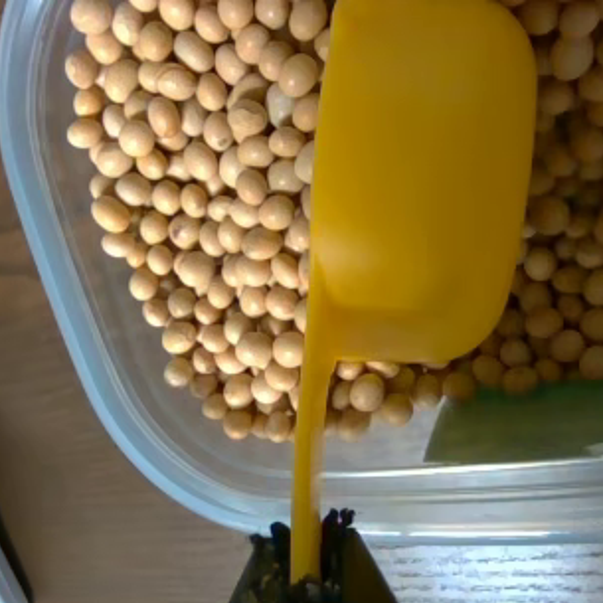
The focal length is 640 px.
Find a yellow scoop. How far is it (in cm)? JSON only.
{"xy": [428, 87], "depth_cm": 8.2}
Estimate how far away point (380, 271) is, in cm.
8.8
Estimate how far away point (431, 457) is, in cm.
11.7
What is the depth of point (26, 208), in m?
0.121
